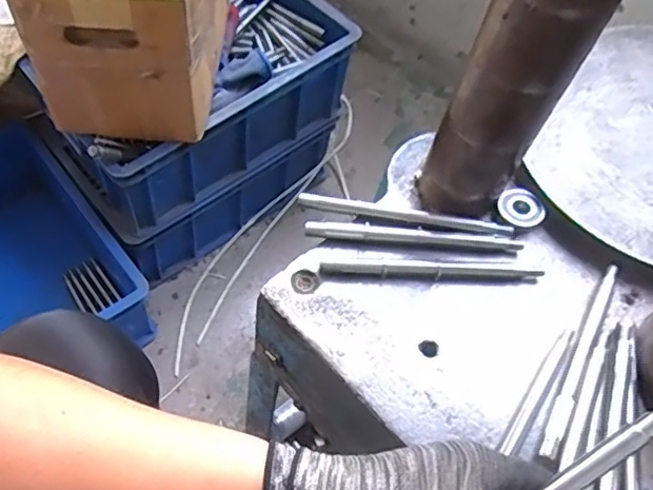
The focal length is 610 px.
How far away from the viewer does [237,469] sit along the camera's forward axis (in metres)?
0.285

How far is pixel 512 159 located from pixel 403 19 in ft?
2.844

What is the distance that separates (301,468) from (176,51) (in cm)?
47.7

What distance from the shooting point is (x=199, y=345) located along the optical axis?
89.0 centimetres

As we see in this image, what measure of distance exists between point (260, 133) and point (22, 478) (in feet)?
2.152

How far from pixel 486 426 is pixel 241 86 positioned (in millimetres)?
553

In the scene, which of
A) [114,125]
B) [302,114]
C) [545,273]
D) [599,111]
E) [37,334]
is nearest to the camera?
[37,334]

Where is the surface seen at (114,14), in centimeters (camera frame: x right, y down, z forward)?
(-21.1, -22.7, 59.0)

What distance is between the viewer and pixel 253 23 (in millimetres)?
939

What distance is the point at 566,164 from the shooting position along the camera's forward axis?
0.533 m

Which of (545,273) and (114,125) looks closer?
(545,273)

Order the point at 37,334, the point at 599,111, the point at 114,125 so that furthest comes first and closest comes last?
the point at 114,125 → the point at 599,111 → the point at 37,334

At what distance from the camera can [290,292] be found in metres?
0.465

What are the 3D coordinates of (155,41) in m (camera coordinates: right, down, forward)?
(-0.175, -0.204, 0.609)

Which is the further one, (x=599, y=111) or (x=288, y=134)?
(x=288, y=134)

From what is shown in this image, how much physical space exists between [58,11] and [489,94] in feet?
1.387

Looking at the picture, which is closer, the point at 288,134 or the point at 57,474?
the point at 57,474

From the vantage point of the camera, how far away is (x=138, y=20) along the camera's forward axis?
594mm

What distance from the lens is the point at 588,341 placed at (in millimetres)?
460

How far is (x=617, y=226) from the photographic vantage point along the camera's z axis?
0.509 metres

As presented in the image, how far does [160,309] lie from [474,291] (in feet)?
1.859

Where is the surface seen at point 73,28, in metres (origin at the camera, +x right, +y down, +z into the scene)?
(-0.258, -0.219, 0.598)

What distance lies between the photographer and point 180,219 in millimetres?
854
